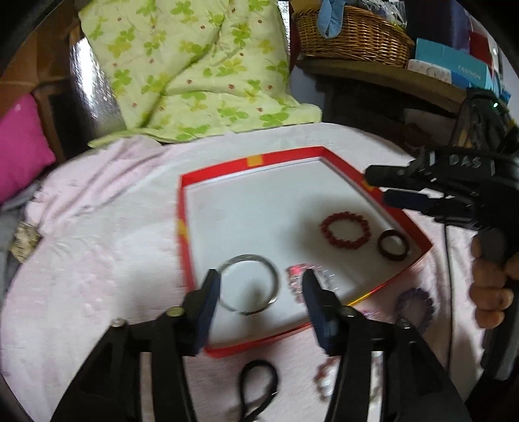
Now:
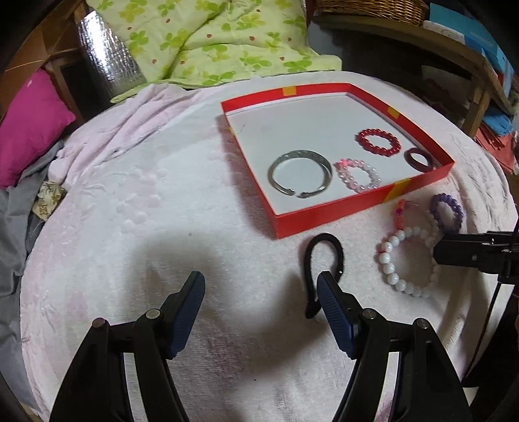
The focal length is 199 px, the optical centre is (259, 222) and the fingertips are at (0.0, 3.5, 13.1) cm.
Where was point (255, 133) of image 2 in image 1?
[210, 219]
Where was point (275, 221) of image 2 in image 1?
[209, 351]
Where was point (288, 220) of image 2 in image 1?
[222, 350]
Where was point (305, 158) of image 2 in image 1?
[254, 261]
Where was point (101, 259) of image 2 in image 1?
[68, 335]
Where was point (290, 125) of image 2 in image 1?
[248, 211]
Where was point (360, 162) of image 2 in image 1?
[316, 266]
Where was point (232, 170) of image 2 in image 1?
[182, 268]
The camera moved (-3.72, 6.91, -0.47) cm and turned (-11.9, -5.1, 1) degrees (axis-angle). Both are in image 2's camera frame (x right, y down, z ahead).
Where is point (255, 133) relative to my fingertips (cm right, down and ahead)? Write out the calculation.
Same point in image 1: (210, 219)
Lens distortion: too large to triangulate
Depth by eye ≈ 25.5 cm
Right of the camera ≈ -0.5 cm
Down from the camera ≈ -12.3 cm
Offset = (right, down, depth) − fingertips = (-0.5, -12.3, 25.5) − (0.0, 3.5, 13.1) = (-0.5, -15.8, 12.4) cm
If I closed now, would that point be between the fingertips? no
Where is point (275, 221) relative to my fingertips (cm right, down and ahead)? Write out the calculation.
Same point in image 1: (209, 351)
Lens distortion: too large to triangulate
Depth by eye ≈ 14.4 cm
Right of the camera = (x − centre x) × depth / focal length = (275 − 259) × 14.4 / 199 = 1.2 cm
Down from the camera = (y − centre y) × depth / focal length = (221 − 222) × 14.4 / 199 = -0.1 cm
Offset = (right, down, depth) − fingertips = (1.2, -0.1, 14.4) − (0.0, 3.5, 13.1) = (1.2, -3.6, 1.3) cm
If I closed now, would that point be between the fingertips? no
